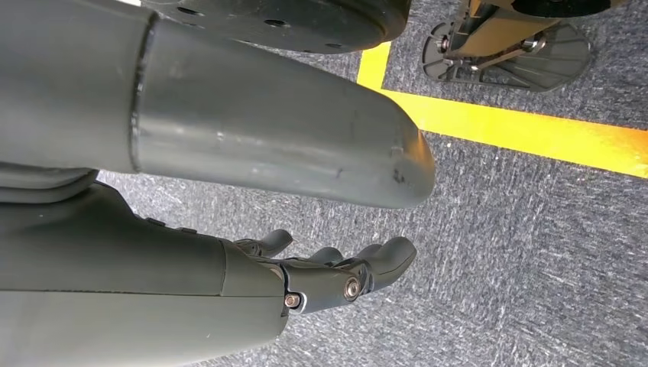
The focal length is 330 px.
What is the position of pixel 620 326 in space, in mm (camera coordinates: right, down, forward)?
(430, 201, 472)

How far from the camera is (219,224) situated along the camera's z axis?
1015mm

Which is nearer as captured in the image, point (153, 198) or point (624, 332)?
point (624, 332)

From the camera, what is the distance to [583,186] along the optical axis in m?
0.486

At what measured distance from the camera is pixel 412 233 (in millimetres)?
650

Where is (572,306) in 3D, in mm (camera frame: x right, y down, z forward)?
(386, 183, 503)

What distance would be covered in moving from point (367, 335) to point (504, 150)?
0.474 meters

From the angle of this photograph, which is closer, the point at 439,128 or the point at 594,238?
the point at 594,238

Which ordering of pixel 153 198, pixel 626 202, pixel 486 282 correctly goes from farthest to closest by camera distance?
pixel 153 198 → pixel 486 282 → pixel 626 202

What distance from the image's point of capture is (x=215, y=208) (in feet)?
3.356

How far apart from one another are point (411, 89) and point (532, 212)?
0.302m

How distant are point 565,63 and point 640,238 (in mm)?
267

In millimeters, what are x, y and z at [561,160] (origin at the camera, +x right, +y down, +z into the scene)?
(365, -43, 500)

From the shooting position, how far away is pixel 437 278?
0.625 metres

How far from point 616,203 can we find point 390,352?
1.596 feet

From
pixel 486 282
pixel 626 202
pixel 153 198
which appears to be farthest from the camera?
pixel 153 198

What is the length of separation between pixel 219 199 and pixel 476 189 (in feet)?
2.379

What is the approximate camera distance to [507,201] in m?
0.548

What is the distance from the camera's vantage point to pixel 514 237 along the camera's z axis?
54.5 cm

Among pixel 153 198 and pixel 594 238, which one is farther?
pixel 153 198

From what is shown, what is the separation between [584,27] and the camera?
47.0 cm

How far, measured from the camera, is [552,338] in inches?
20.53

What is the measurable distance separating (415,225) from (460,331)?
0.209 meters
